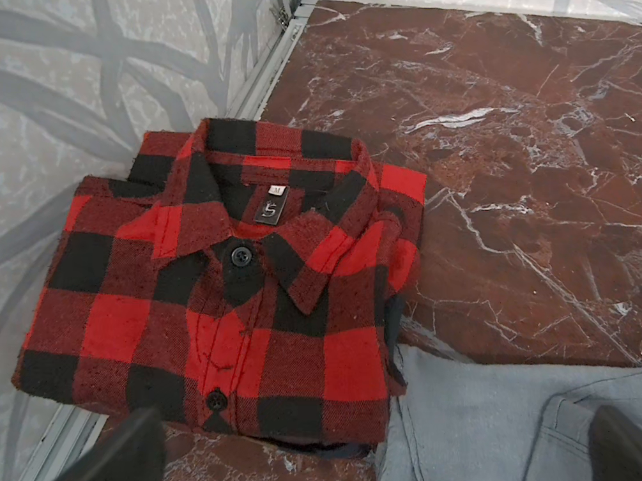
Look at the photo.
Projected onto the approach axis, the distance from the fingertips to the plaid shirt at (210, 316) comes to 14.0 cm.
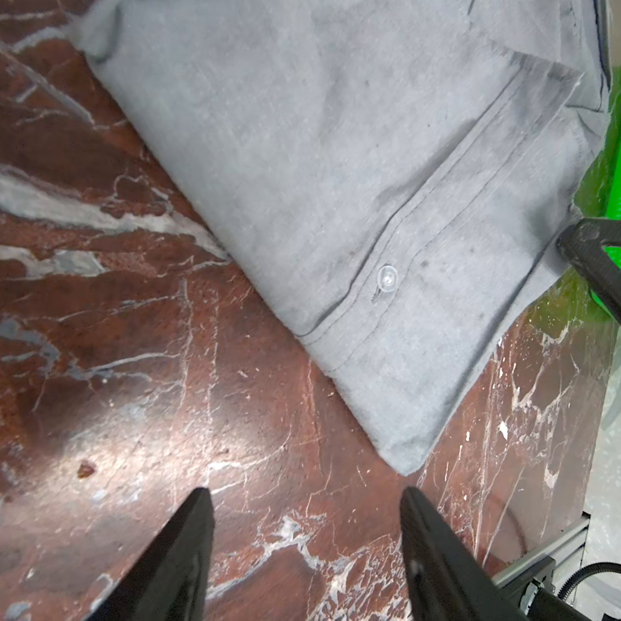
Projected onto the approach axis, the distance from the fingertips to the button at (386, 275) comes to 9.1 cm.
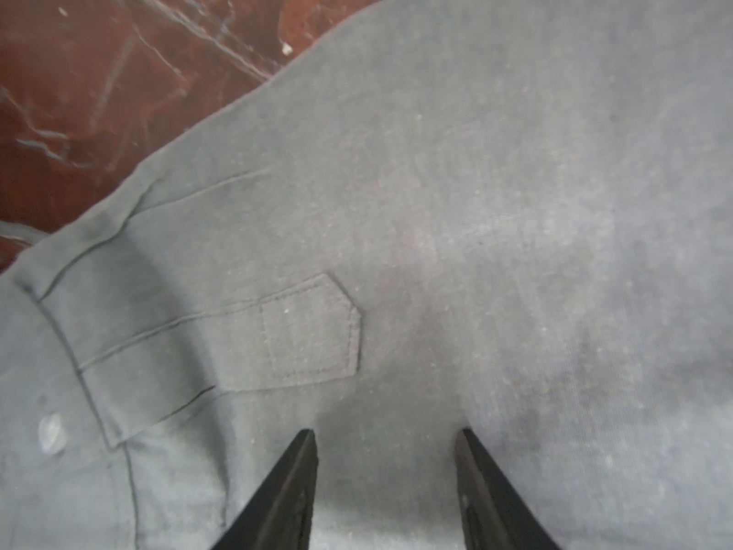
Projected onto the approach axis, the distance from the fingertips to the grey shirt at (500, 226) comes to 1.7 cm.
